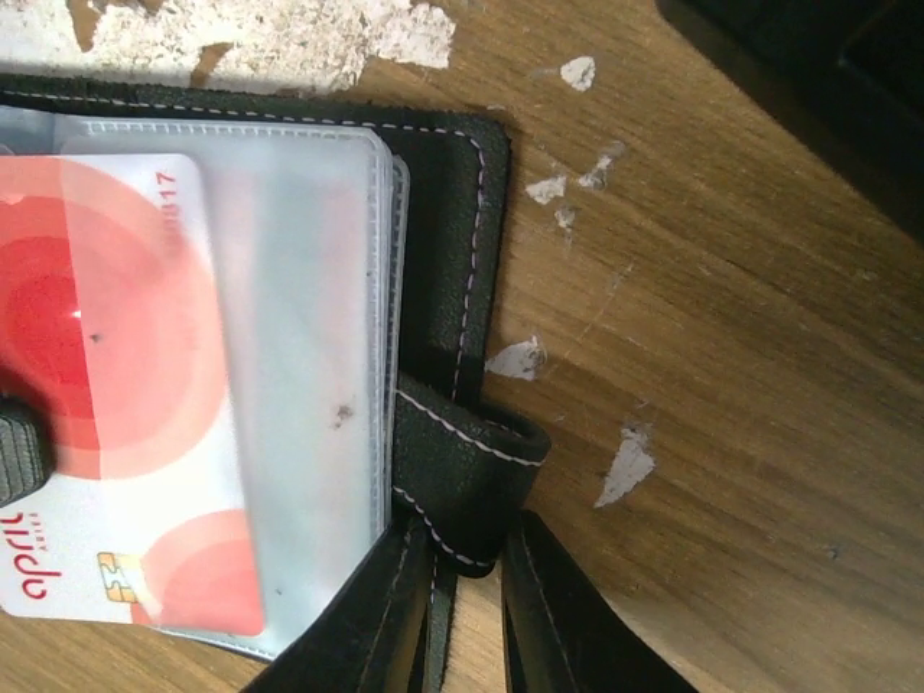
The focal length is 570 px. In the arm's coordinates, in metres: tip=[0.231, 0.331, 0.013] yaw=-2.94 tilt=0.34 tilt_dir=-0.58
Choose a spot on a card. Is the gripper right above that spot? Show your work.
Card: at (117, 391)
Spot straight below the gripper: (467, 542)
Offset right in the picture ≈ -0.055 m
Offset up in the picture ≈ 0.027 m
Picture right, in the arm's axes = (cos(yaw), sin(yaw)) = (cos(-2.94), sin(-2.94)) = (-0.980, -0.200)
Picture up, in the arm's axes = (-sin(yaw), cos(yaw)) = (0.200, -0.980)
Move = offset right × picture right + offset up × picture up = -0.055 × (-0.980, -0.200) + 0.027 × (0.200, -0.980) = (0.059, -0.015) m
Target = tip + move = (0.231, 0.331) + (0.059, -0.015) = (0.290, 0.316) m
Distance to move = √(0.059² + (-0.015)²) = 0.061 m
Lined up (within 0.02 m)? 0.061 ≥ 0.02, so no
